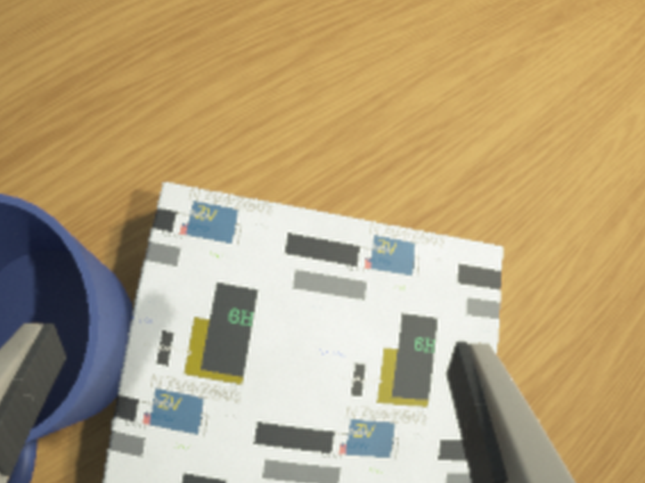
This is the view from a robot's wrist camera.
**Distance, the surface at (151, 304) to the book at (290, 429)? Answer in mm.**
Somewhere around 77 millimeters.

**Please determine how far apart the surface at (83, 301) and the surface at (495, 317) are. Answer in mm.**
~195 millimeters

**Who is nearer to the camera, the surface at (311, 406) or the surface at (256, 14)?**
The surface at (311, 406) is closer to the camera.

